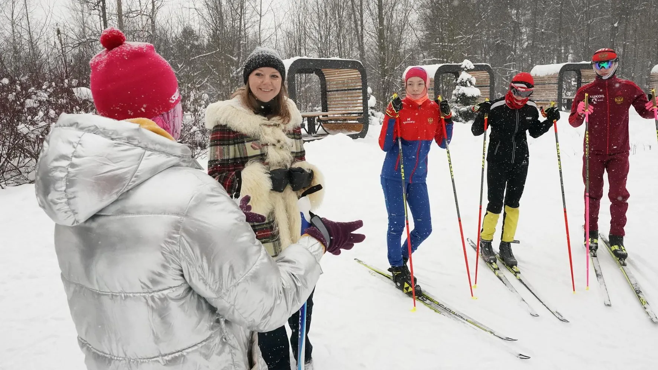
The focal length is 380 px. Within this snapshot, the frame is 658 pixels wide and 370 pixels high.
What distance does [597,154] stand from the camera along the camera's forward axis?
4129 mm

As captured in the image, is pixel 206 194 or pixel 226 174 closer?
pixel 206 194

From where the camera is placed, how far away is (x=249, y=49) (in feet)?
65.1

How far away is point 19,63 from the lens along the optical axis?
31.2ft

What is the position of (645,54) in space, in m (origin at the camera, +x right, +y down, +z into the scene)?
(23.34, -9.67, 28.05)

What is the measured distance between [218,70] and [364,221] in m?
11.1

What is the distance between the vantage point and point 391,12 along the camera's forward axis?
56.6 feet

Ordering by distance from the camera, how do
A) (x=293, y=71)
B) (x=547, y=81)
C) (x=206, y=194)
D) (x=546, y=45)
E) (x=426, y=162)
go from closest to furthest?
(x=206, y=194)
(x=426, y=162)
(x=293, y=71)
(x=547, y=81)
(x=546, y=45)

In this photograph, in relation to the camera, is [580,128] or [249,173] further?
[580,128]

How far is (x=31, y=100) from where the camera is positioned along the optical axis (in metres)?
6.87

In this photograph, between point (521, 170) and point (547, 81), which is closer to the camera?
point (521, 170)

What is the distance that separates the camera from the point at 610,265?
388 cm

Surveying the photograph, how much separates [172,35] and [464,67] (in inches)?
430

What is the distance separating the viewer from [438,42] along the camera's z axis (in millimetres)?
21312

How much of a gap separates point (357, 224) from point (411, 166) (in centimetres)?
194

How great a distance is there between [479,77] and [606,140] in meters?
12.3

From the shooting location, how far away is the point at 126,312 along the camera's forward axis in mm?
943

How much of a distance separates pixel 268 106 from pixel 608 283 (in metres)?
3.55

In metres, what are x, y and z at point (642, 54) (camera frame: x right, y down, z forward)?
(23.75, -9.92, 28.77)

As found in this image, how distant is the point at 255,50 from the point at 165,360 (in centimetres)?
181

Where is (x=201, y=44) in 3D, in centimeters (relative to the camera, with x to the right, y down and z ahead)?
(-542, -601, 1620)

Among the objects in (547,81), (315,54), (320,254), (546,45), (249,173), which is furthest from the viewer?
(546,45)

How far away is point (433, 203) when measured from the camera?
6039mm
